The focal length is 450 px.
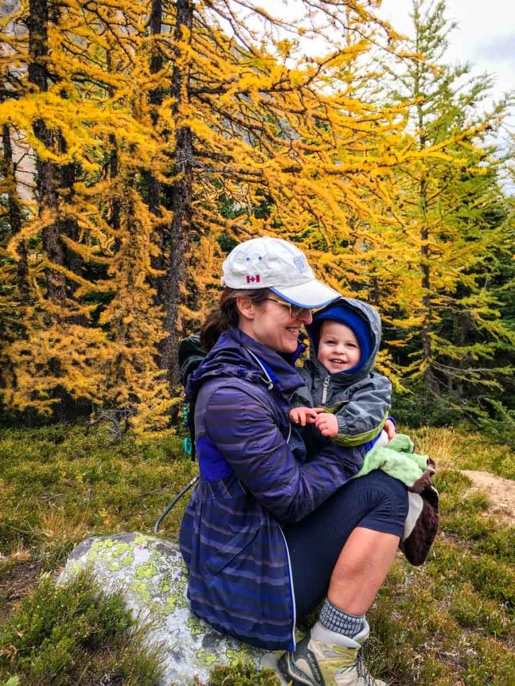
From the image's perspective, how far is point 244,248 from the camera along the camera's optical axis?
2.30m

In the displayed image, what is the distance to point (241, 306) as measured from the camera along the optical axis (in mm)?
2318

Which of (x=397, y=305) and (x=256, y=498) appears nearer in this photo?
(x=256, y=498)

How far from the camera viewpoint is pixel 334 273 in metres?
7.78

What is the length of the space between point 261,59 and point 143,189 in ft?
27.5

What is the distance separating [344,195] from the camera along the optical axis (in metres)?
6.67

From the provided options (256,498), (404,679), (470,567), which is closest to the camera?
(256,498)

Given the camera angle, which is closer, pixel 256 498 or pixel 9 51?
pixel 256 498

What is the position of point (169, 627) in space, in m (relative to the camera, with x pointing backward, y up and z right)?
(-2.30, -1.47, -0.45)

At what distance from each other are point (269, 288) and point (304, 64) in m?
4.61

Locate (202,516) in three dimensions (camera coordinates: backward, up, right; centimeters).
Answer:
(-216, -84, -27)

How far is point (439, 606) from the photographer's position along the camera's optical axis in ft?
11.2

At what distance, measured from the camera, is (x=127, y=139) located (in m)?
5.79

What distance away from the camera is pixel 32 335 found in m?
7.50

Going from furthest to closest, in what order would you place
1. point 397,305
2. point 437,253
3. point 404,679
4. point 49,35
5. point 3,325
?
point 397,305
point 437,253
point 3,325
point 49,35
point 404,679

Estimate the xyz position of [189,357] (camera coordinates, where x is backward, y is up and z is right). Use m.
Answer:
(-2.80, -0.09, -0.43)

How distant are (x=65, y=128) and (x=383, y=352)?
852 centimetres

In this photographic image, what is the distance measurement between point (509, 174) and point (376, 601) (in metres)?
13.0

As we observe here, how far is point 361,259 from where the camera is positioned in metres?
7.00

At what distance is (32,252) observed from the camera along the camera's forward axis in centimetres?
1113

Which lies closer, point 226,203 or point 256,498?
point 256,498

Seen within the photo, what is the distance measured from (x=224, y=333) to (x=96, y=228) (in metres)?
6.38

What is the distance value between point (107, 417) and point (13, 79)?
19.0 ft
